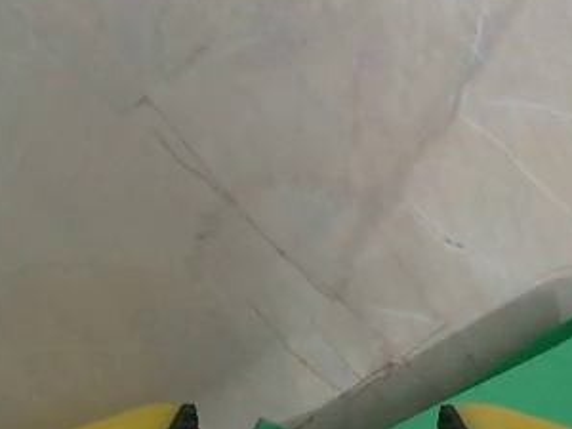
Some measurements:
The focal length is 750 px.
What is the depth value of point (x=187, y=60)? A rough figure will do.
Approximately 10 centimeters
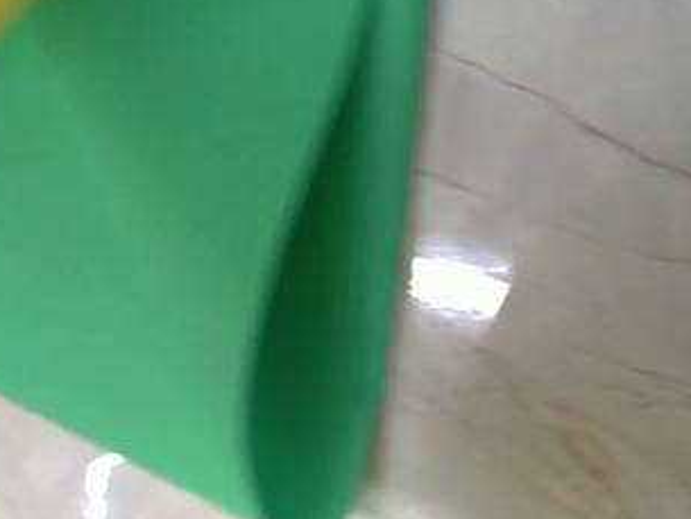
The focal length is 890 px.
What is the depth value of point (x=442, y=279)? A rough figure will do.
Approximately 9 centimeters
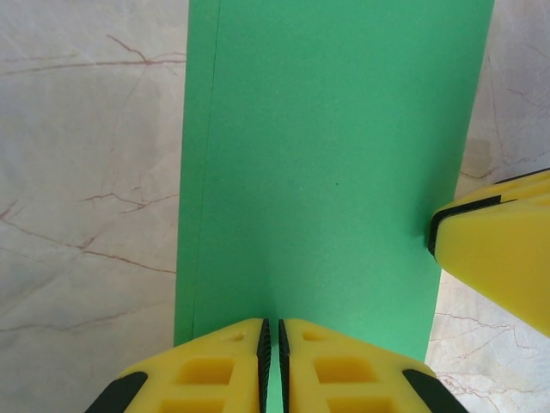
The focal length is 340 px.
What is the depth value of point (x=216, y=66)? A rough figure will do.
Approximately 7 centimeters
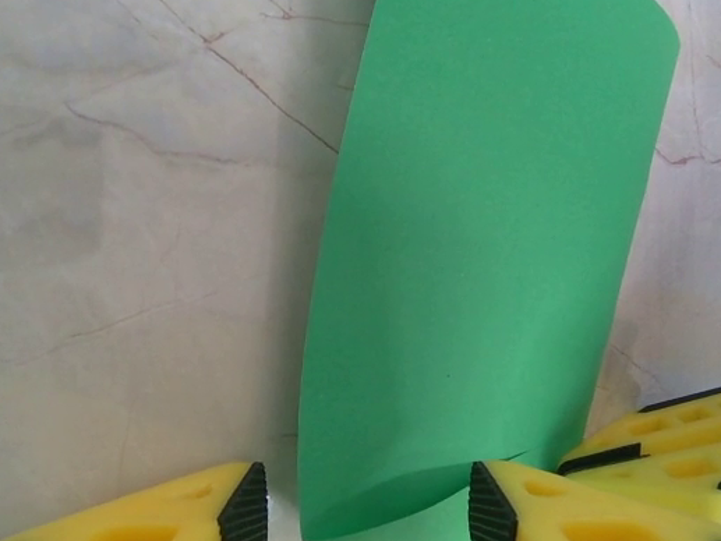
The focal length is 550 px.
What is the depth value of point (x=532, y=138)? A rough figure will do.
Approximately 12 centimeters
